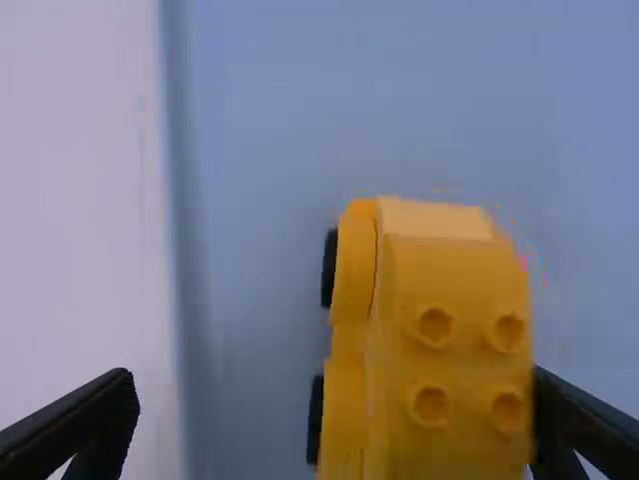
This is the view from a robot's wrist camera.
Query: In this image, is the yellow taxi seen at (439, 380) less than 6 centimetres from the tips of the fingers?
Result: Yes.
